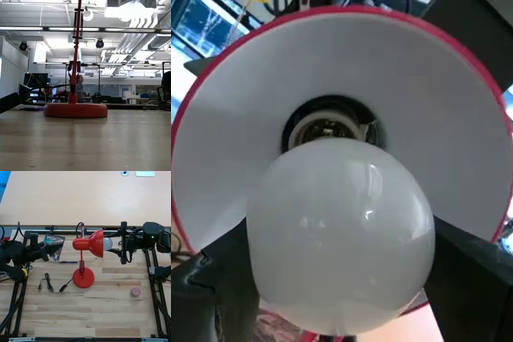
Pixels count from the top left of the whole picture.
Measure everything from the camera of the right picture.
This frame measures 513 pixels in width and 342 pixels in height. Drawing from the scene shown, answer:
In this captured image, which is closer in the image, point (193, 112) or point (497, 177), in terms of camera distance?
point (193, 112)

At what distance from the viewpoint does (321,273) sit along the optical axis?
0.077m

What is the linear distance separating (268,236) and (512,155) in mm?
113

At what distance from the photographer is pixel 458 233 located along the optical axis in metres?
0.087

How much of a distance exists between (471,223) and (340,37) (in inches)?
4.09

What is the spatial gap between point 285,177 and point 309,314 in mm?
37

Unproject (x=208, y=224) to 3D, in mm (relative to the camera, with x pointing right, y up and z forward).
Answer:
(-64, -26, 141)

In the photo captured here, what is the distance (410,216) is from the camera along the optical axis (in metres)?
0.081

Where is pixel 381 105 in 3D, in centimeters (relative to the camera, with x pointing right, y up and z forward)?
(1.8, 3.0, 14.3)

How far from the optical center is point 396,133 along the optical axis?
0.148 metres

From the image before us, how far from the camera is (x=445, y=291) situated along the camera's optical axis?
83mm

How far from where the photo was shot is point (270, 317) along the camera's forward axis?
0.602m

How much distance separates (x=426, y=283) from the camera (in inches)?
3.61

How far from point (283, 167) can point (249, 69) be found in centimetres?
6.1

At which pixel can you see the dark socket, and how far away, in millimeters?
[326,125], 146 millimeters

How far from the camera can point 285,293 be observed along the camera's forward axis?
0.255ft

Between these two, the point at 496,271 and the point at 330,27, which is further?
the point at 330,27

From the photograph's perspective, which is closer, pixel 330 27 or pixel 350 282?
pixel 350 282

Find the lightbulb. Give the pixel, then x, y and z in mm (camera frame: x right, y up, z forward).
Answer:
(338,235), at (-1, -16, 77)
